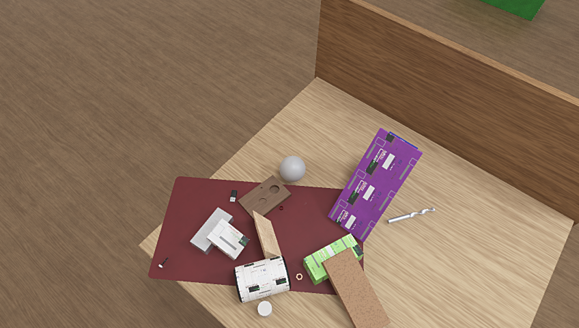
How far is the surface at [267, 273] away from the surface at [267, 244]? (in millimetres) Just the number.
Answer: 65
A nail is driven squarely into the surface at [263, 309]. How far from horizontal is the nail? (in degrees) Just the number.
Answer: 89
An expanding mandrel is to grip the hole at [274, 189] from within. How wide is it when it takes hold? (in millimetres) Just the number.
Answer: 25
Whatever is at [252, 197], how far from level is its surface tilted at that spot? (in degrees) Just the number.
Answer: 0
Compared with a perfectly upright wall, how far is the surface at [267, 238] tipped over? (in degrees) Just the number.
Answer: 24
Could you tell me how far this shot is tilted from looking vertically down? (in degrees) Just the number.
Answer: 32
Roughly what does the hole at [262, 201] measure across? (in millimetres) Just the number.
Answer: 20
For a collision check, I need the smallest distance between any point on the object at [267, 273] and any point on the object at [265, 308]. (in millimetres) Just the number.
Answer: 7
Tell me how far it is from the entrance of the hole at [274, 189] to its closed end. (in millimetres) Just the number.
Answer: 11
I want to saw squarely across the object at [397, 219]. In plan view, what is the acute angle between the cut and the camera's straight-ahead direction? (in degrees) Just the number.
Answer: 16
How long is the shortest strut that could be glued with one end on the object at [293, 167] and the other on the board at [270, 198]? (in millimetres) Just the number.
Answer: 13
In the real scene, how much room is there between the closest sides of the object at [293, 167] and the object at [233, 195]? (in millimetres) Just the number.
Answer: 117
